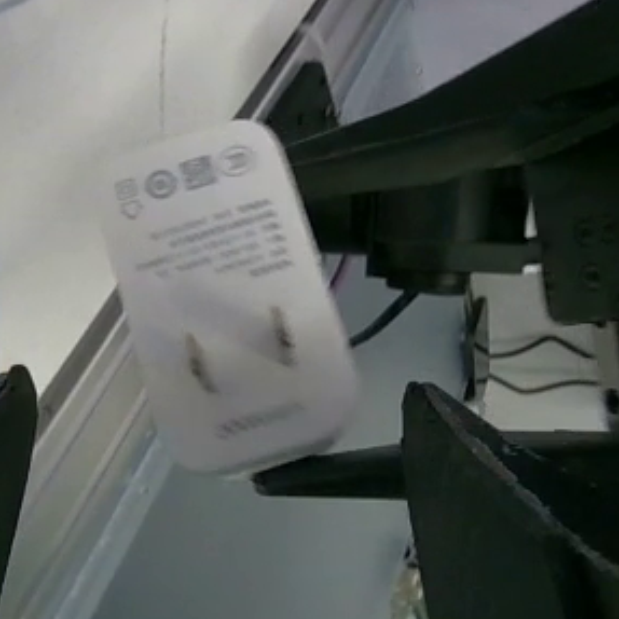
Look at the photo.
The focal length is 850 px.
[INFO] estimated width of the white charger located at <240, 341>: 3.1 cm
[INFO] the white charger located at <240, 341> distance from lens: 13.0 cm
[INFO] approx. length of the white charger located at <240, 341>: 5.4 cm
